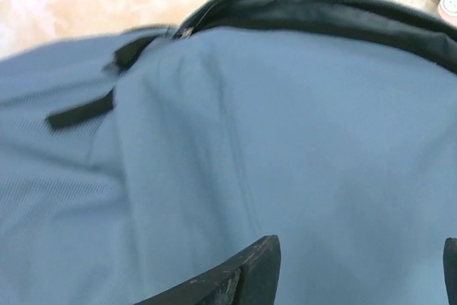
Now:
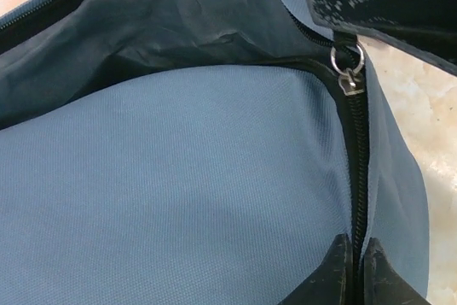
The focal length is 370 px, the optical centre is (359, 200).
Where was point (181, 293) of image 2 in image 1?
[359, 149]
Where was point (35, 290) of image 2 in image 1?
[266, 116]
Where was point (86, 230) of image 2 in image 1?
[299, 93]
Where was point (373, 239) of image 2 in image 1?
moved
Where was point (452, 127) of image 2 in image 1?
out of view
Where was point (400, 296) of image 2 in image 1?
on the gripper
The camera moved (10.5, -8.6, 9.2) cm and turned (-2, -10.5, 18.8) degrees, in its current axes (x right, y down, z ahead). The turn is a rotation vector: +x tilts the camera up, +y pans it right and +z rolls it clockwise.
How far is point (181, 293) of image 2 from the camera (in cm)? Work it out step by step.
Match in image 1: (359, 149)
Lens distortion: small
Corrected for the turn = (359, 149) rotated by (2, 10.5, -18.8) degrees = (407, 127)
Parallax in x = 407 - 181 = 226 px
Pixels from centre = 407 - 359 = 48 px
Depth = (focal length * move right - pixels from centre * move ahead) / parallax = (370 * 10.5 - 48 * 9.2) / 226 = (3885 - 441.6) / 226 = 3443.4 / 226 = 15.2 cm
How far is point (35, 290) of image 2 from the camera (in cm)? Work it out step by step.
Match in image 1: (266, 116)
Lens distortion: too large to triangulate
Depth by eye ~ 15.5 cm
